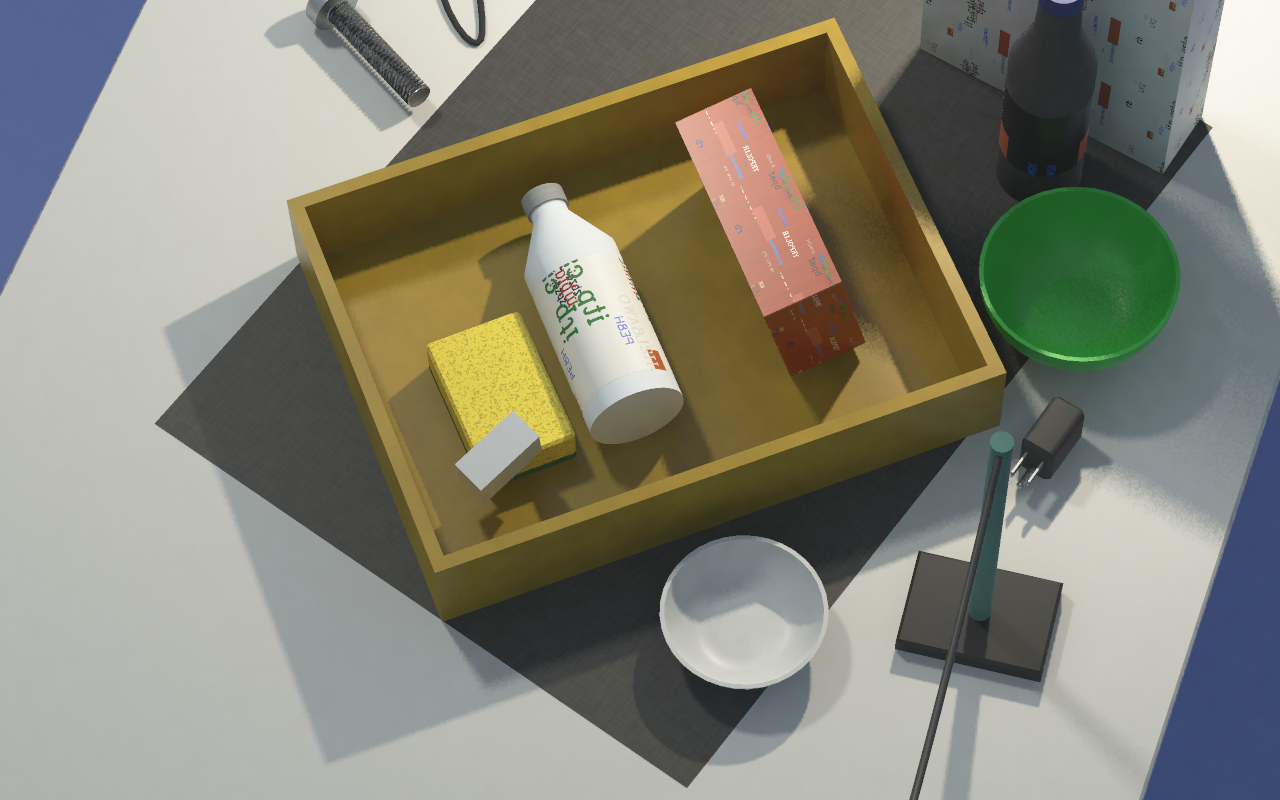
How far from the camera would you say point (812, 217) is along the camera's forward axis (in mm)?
2808

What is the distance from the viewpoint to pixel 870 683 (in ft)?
8.678

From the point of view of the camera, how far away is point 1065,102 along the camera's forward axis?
106.07 inches

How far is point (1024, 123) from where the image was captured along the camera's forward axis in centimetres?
272.7

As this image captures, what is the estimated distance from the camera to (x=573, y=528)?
8.611 feet

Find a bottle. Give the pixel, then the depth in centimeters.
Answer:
[596, 323], 269.6 centimeters

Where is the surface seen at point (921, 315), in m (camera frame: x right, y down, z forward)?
(0.193, -0.058, 2.770)

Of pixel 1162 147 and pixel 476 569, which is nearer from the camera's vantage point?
pixel 476 569

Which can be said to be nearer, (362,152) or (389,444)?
(389,444)

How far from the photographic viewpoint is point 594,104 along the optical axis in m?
2.769

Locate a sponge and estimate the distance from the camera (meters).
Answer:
(500,386), 2.714 meters

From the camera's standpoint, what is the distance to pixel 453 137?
112.10 inches

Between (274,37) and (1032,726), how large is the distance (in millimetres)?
746

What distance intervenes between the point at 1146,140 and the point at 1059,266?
0.108 metres

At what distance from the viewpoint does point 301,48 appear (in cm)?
288.5

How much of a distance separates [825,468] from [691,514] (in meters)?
0.096

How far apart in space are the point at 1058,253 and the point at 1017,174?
61 mm

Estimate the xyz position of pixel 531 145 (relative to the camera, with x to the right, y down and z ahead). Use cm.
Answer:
(-7.4, -17.5, 277.6)

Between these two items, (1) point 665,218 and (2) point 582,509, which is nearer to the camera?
(2) point 582,509
